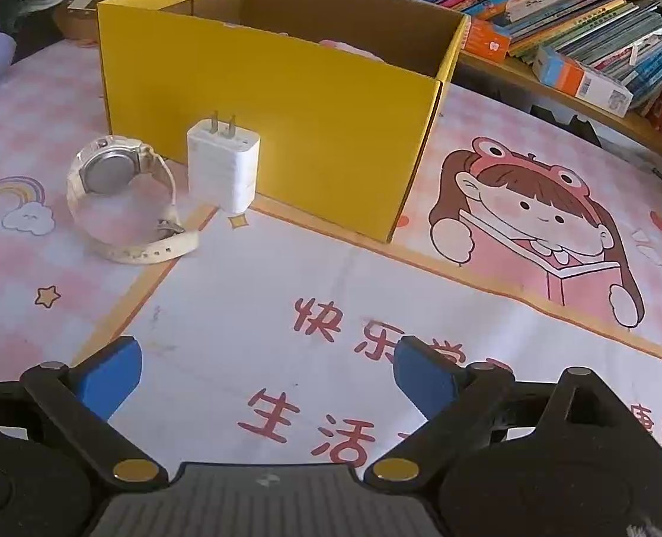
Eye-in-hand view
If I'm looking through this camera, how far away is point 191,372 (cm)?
Approximately 21.0 cm.
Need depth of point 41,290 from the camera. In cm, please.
Approximately 21.9 cm.
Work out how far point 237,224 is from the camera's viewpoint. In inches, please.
Approximately 11.3 in.
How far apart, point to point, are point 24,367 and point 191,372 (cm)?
Approximately 9.1 cm.
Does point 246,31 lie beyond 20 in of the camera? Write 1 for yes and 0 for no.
0
